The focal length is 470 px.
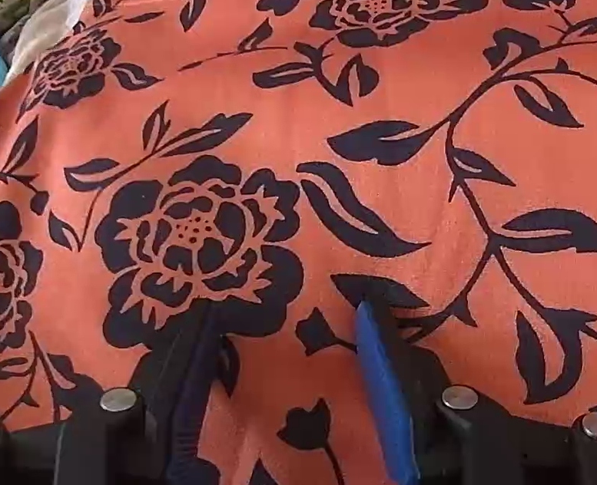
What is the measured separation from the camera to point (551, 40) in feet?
0.435

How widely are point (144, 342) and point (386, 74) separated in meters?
0.113

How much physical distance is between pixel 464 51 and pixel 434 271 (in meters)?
0.076

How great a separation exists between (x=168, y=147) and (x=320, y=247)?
0.074 m

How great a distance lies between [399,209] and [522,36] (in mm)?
79

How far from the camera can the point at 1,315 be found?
15.6 centimetres

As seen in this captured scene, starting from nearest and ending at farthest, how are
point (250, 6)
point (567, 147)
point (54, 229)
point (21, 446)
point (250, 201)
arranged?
1. point (21, 446)
2. point (567, 147)
3. point (250, 201)
4. point (54, 229)
5. point (250, 6)

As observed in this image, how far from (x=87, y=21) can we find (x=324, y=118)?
21.1 cm

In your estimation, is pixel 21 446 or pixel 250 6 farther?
pixel 250 6

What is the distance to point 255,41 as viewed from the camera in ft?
0.635

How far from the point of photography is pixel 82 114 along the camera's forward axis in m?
0.195

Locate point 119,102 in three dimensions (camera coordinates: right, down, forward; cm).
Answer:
(-8.0, -6.1, 19.2)

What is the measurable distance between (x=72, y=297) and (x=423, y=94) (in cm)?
13.5

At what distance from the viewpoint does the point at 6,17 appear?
0.387 meters

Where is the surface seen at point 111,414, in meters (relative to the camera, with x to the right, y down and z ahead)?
(-0.031, 0.030, 0.073)

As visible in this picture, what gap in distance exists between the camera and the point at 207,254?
139 millimetres

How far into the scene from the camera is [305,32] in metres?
0.184

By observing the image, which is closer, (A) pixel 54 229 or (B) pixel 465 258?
(B) pixel 465 258

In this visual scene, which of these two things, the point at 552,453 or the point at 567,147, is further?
the point at 567,147

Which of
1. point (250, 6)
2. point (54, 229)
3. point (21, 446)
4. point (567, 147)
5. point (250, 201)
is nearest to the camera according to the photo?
point (21, 446)

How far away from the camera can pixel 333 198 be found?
0.135m

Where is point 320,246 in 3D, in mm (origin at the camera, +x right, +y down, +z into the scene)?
(6, 1, 129)

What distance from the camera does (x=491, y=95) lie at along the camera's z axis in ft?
0.415
